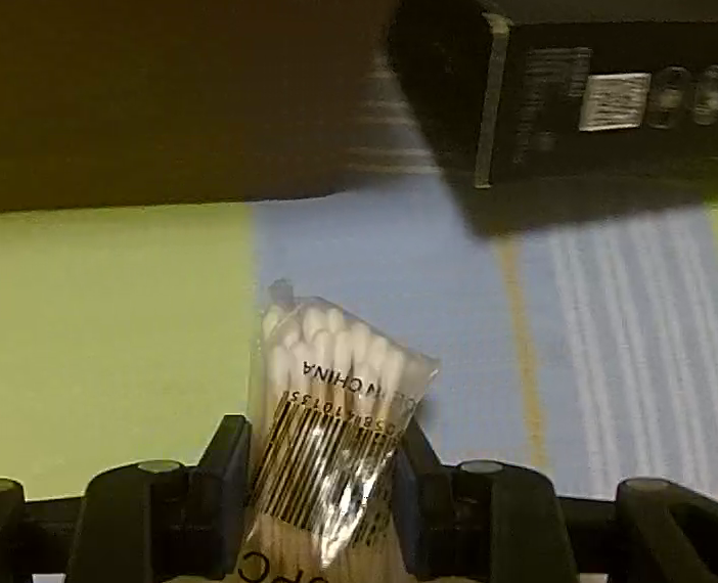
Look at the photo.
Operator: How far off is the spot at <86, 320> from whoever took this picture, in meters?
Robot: About 0.181m
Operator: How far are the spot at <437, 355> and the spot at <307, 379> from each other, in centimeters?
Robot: About 5.6cm
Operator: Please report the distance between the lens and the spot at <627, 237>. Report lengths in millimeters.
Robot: About 218mm
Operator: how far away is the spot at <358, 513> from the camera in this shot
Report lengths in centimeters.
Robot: About 13.7cm
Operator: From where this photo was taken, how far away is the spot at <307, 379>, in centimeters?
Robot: About 14.5cm
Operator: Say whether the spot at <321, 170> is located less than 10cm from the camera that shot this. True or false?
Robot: False
